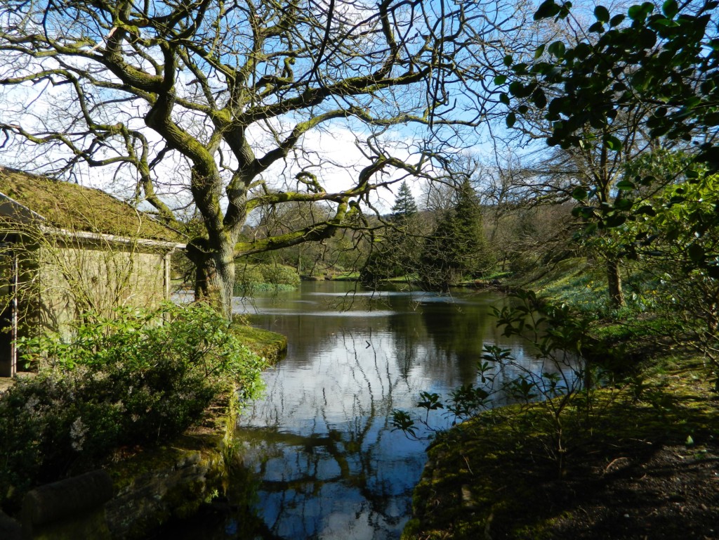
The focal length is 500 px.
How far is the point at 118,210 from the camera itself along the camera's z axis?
32.1ft

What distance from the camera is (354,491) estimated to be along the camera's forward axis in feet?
18.7

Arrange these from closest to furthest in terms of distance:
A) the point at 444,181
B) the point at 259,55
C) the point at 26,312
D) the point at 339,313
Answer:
1. the point at 259,55
2. the point at 26,312
3. the point at 444,181
4. the point at 339,313

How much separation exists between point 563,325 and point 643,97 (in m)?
1.65

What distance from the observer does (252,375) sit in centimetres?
641

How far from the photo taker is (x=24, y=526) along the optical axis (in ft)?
6.62

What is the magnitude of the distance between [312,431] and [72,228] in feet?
16.4

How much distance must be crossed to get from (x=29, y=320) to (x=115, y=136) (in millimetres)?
4441

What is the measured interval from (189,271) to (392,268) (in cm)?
511

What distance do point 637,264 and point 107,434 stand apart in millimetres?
5826

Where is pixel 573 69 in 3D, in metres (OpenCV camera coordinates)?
(1.00, -0.93, 2.32)

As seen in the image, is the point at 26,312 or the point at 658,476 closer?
the point at 658,476

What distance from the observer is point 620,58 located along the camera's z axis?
2.31 m

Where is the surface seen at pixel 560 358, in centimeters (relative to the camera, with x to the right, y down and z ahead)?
(475, 210, 1173)

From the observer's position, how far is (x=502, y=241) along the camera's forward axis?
14.4 meters

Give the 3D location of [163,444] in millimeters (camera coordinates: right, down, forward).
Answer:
(-2008, 1791, 5102)

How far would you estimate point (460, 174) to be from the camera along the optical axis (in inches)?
351

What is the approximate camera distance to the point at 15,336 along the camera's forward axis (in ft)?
27.4

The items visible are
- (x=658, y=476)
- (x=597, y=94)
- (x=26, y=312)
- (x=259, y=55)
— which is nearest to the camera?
(x=597, y=94)

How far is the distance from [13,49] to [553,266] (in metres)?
13.1

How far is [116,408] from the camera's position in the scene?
4617 mm

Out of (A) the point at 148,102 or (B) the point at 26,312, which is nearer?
(B) the point at 26,312

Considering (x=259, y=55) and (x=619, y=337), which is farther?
(x=619, y=337)
